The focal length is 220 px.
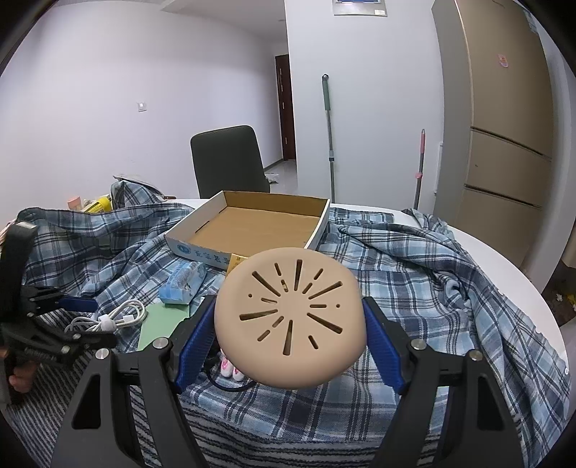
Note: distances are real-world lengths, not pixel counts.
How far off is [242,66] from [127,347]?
356.3cm

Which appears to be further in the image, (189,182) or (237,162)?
(189,182)

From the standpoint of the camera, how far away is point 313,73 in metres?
1.09

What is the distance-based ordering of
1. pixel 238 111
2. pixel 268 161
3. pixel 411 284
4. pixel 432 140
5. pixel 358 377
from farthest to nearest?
pixel 268 161
pixel 238 111
pixel 432 140
pixel 411 284
pixel 358 377

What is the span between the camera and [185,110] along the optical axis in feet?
6.11

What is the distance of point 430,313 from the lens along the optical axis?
0.21 m

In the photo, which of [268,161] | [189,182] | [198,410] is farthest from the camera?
[268,161]

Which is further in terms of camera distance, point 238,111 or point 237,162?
point 238,111

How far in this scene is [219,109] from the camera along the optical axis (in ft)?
7.70

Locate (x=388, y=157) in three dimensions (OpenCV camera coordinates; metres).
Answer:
(0.637, -0.518, 1.208)

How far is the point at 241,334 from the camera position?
3.43 inches

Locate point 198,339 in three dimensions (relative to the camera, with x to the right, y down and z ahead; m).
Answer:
(-0.037, 0.042, 0.081)

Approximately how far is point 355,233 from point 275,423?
1.009 feet

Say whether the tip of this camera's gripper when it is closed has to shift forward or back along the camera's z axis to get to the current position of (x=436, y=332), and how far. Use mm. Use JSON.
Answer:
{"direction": "forward", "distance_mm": 45}

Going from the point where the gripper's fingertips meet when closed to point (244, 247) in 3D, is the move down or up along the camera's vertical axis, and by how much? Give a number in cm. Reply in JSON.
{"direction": "up", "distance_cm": 2.5}

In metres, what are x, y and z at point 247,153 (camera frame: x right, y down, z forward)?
(-0.211, -0.468, 1.110)

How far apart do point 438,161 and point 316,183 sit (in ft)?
2.78

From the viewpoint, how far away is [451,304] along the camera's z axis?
0.20 meters

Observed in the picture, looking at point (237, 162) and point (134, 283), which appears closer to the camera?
point (134, 283)

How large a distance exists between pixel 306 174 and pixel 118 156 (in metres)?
1.53

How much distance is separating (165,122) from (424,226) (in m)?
2.24

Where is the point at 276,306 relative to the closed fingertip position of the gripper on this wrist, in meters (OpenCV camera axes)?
(-0.006, -0.006, -0.028)

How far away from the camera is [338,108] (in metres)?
1.17

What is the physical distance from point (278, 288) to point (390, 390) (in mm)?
152

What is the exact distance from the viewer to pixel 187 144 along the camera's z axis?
2028mm

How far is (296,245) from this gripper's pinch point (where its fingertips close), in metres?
0.23

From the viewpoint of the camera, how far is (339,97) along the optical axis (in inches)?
44.31
